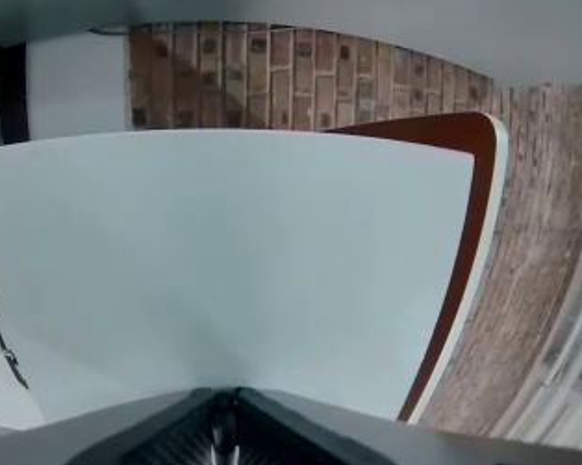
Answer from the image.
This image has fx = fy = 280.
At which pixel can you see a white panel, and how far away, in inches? <228, 265>, 3.2 in
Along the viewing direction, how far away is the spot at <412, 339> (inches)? ~4.8 in.
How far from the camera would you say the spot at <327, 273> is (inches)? ~3.9 in.
